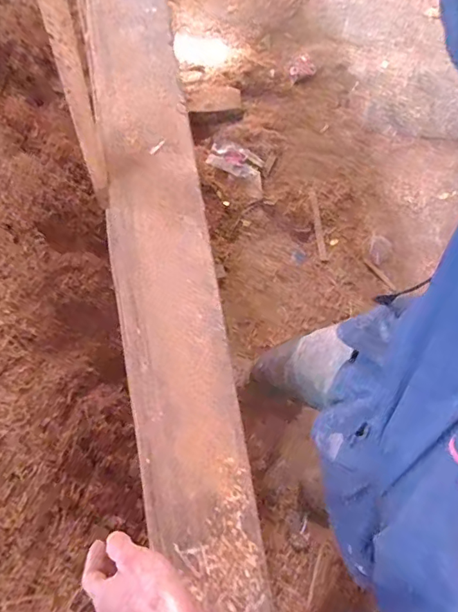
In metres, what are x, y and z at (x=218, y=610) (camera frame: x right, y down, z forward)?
(-0.012, 0.346, 0.553)

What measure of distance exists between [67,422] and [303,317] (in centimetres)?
72.1

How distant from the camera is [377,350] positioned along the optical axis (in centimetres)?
49.2

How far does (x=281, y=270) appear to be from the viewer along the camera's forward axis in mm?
1448

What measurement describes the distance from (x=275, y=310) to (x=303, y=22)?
3.252 ft

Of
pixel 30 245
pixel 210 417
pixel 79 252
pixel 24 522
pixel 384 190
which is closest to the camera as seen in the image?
pixel 210 417

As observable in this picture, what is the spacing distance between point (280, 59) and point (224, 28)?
221mm

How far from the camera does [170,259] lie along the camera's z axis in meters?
0.67

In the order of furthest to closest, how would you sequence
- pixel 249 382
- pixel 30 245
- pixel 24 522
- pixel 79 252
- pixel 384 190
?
pixel 384 190 > pixel 249 382 > pixel 79 252 > pixel 30 245 > pixel 24 522

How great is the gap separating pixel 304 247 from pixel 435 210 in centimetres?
40.2

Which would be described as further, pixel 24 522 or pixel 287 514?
pixel 287 514

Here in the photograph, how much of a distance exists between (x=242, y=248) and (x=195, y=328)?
85.1 cm

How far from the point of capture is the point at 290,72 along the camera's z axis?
158.8 cm

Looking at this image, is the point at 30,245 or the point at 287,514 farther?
the point at 287,514

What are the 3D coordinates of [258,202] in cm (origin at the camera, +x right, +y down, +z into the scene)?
(8.9, -31.6, 148.6)

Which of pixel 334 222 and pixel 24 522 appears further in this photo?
pixel 334 222

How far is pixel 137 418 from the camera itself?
0.62 metres

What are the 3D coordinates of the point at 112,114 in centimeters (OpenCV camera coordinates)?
(-17.4, -28.7, 72.9)

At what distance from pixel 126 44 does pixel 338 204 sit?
87.7 centimetres

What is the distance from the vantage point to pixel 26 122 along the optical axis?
1.22m

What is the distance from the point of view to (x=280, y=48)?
160.1 cm

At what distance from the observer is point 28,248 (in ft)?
3.37

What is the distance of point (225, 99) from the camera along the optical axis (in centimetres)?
153.0
